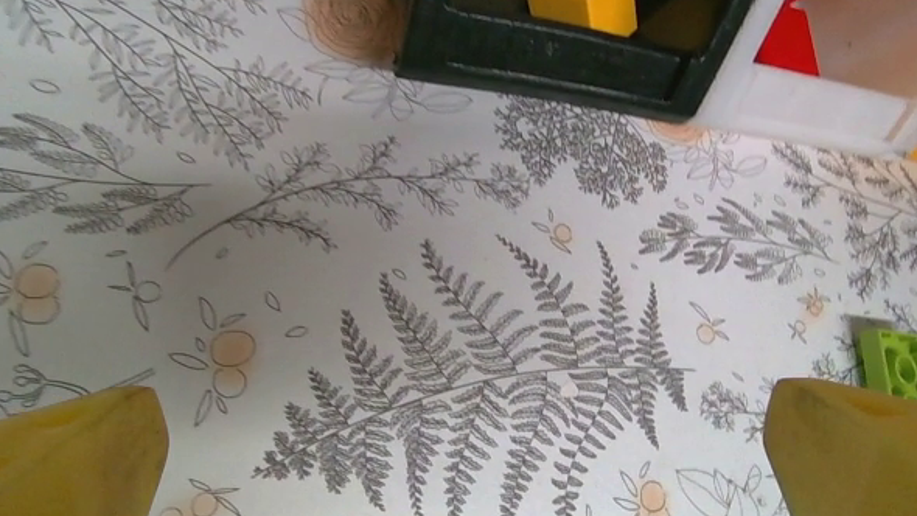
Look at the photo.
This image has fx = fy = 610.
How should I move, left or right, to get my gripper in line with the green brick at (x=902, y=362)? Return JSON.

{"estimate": "right"}

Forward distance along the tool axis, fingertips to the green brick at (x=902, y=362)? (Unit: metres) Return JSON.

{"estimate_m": 0.137}

